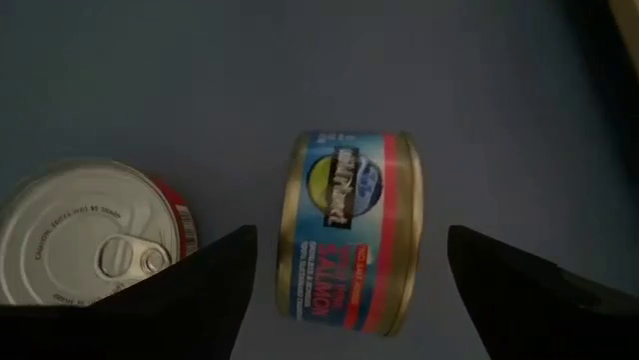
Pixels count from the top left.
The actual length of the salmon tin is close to 6.9 cm.
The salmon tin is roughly 4.4 cm across.
